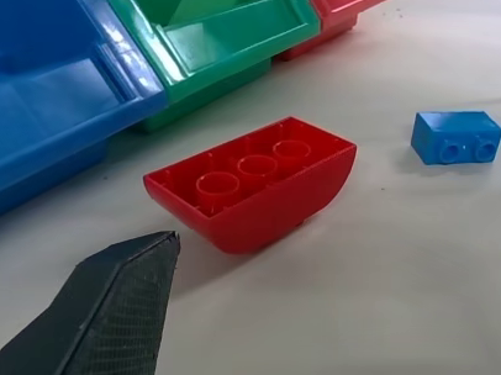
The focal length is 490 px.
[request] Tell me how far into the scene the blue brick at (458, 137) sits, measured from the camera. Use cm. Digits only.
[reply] 20.4
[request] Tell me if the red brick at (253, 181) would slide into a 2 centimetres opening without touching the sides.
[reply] No
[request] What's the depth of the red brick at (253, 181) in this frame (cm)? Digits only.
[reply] 15.4
